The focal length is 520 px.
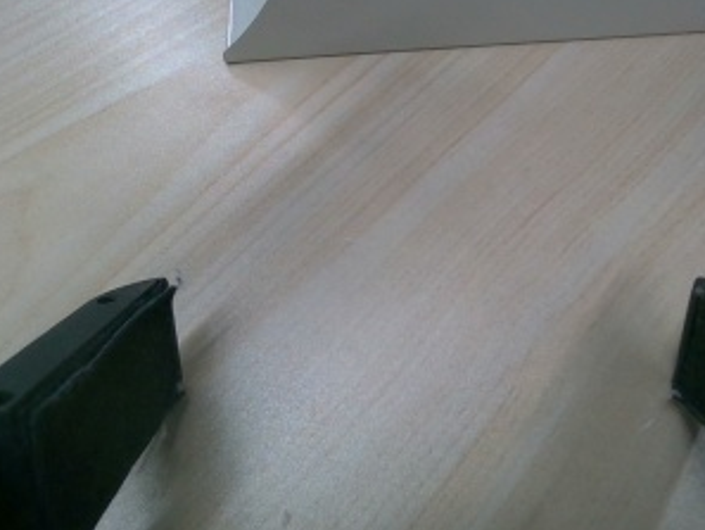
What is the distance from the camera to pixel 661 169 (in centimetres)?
11.9

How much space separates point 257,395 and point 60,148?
8.1cm

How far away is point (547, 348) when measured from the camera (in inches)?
3.99

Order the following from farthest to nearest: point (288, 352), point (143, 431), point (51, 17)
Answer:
point (51, 17) → point (288, 352) → point (143, 431)

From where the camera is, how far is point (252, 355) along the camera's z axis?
0.103m

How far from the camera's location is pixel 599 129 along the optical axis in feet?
0.412

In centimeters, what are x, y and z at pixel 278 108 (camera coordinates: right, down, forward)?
(-1.9, -4.0, 13.2)

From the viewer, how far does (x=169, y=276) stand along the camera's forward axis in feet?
0.366

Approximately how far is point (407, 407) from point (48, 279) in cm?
8.0

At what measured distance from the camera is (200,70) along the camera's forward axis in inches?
5.46

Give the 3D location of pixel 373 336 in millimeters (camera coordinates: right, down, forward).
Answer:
(4, 14, 104)

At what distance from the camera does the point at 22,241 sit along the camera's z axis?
0.383 feet

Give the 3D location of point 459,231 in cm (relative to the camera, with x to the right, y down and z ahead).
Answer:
(2.4, -0.7, 11.4)

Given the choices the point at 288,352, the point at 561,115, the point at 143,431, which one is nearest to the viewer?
the point at 143,431

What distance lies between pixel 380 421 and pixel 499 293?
3.6 cm

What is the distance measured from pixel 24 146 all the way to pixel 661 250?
15.2 centimetres

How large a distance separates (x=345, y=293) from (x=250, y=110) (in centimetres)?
5.7

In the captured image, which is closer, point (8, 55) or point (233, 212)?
point (233, 212)

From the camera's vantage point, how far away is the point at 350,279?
0.110 meters

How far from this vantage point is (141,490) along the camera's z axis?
9.3 cm

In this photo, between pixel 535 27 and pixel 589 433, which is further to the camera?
pixel 535 27

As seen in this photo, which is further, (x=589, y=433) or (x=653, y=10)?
(x=653, y=10)

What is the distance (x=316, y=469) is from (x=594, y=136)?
0.329ft
